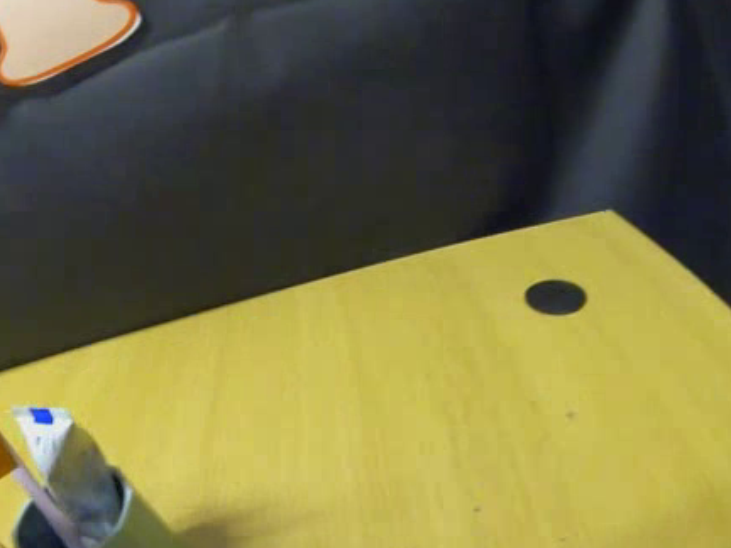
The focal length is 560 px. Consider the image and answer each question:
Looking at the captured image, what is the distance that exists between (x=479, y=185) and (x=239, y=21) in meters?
0.296

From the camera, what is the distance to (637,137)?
0.561 m

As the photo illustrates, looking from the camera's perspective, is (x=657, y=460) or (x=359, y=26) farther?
(x=359, y=26)

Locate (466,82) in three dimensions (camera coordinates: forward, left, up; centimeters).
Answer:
(50.3, -10.8, 21.6)

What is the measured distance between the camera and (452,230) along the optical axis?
0.582 meters

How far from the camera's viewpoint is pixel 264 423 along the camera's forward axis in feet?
1.268

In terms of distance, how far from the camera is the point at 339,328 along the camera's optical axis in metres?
0.481

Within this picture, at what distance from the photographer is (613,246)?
0.501m

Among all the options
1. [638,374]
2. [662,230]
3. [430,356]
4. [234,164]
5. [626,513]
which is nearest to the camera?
[626,513]

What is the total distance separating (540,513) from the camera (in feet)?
0.867

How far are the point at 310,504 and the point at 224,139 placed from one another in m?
0.377

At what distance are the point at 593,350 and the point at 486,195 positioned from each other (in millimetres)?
248

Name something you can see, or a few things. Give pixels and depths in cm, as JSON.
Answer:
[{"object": "tabletop", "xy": [498, 479], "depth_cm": 29.3}]

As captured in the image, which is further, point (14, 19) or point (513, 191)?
point (513, 191)

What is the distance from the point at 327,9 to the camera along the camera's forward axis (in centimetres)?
44.9

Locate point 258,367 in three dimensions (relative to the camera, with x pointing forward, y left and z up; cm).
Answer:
(45.5, 9.2, -9.2)

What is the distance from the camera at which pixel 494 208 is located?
1.889ft

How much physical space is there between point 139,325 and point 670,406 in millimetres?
538
